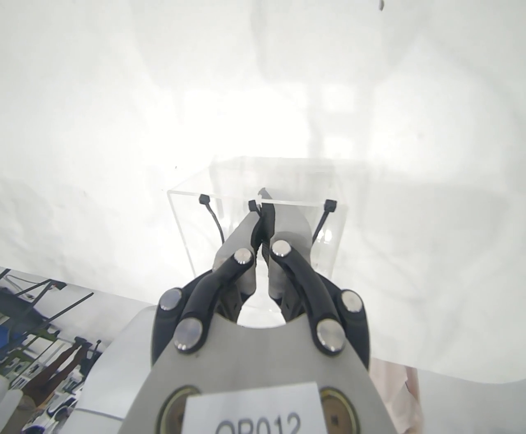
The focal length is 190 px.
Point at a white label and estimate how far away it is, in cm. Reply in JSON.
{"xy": [282, 409], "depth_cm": 4.4}
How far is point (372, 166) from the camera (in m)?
0.11
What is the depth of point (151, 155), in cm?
13.8
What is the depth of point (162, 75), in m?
0.11
